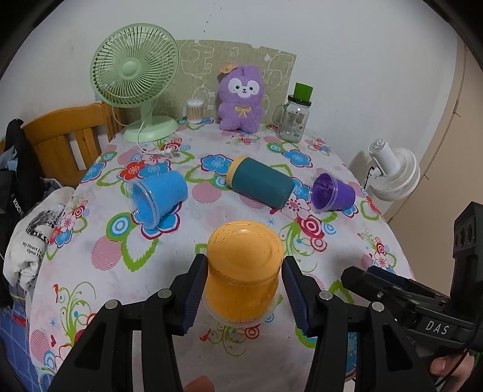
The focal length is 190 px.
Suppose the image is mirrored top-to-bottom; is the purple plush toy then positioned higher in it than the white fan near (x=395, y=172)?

no

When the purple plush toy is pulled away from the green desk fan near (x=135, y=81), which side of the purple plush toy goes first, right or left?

right

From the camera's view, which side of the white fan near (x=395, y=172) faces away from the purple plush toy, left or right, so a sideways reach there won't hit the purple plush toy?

right

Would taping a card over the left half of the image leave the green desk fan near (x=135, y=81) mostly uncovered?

no

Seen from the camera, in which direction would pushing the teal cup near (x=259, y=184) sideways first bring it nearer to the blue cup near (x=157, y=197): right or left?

left

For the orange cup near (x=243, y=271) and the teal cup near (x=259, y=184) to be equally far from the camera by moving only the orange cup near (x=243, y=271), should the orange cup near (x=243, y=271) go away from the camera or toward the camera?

away from the camera

